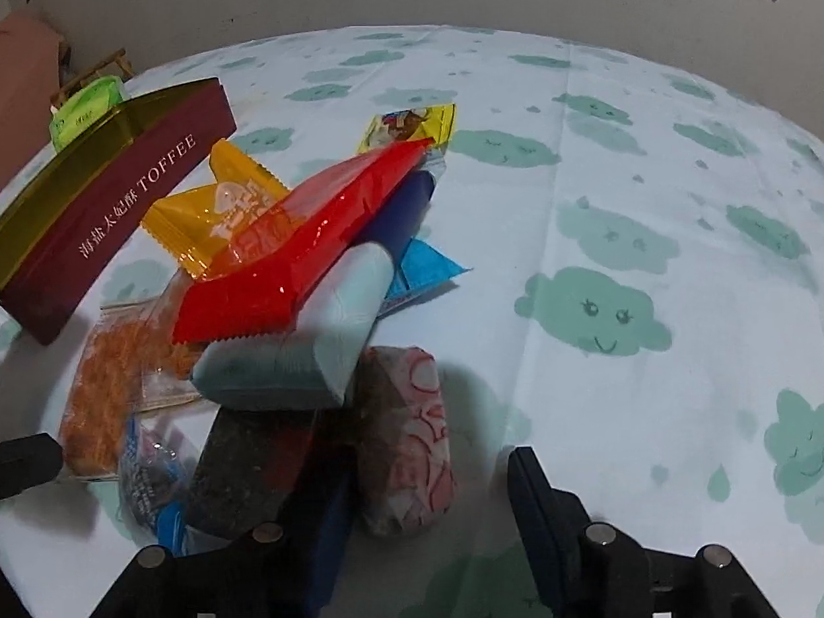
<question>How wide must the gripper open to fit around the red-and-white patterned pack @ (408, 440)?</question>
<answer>0.026m</answer>
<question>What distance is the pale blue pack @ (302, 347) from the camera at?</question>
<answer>0.085m</answer>
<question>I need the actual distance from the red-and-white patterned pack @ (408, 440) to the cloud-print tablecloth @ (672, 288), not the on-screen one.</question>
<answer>0.142m</answer>
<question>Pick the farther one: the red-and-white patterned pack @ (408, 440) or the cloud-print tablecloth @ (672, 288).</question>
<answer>the cloud-print tablecloth</answer>
